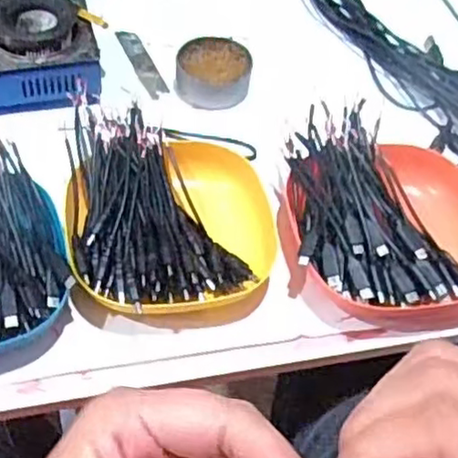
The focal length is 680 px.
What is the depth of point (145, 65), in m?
0.592
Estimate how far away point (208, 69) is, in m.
0.560
